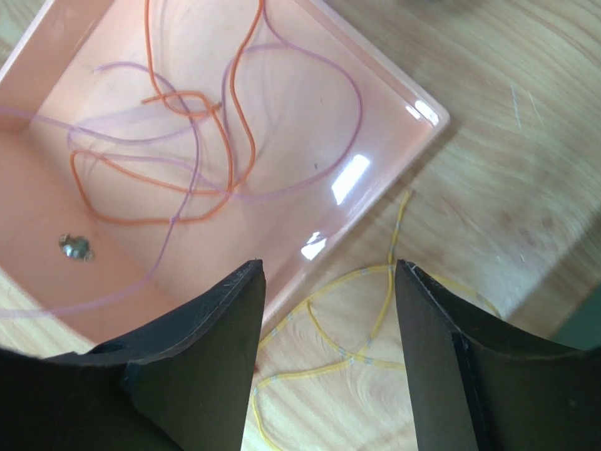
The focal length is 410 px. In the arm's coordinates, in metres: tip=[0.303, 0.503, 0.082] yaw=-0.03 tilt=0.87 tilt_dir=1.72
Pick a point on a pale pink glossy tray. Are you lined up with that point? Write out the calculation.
Pale pink glossy tray: at (1, 170)
Spot straight below the gripper: (352, 254)
Offset right in the image ≈ -0.179 m
Offset up in the image ≈ 0.045 m
Image right, in the arm's axes = (cos(yaw), sin(yaw)) = (cos(-0.03), sin(-0.03)) = (1.000, -0.030)
Image up, in the arm's axes = (-sin(yaw), cos(yaw)) = (0.030, 1.000)
Move = offset right × image right + offset up × image up = -0.179 × (1.000, -0.030) + 0.045 × (0.030, 1.000) = (-0.178, 0.050) m
Goal = tip + move = (0.303, 0.503) + (-0.178, 0.050) = (0.125, 0.553) m
Length of the move = √((-0.178)² + 0.050²) = 0.185 m
Lined up (within 0.02 m)? 0.185 ≥ 0.02, so no
